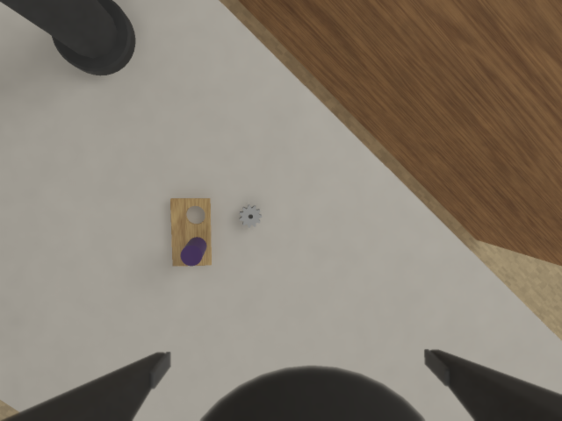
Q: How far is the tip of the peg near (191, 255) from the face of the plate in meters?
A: ~0.050 m
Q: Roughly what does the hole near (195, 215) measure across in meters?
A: ~0.025 m
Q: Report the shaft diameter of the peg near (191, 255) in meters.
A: ~0.025 m
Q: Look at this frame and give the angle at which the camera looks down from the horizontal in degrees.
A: ~80°
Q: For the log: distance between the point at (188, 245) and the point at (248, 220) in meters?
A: ~0.086 m
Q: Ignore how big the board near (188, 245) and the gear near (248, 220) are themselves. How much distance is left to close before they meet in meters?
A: ~0.039 m
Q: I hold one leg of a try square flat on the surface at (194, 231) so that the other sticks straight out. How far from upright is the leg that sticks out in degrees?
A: ~0°
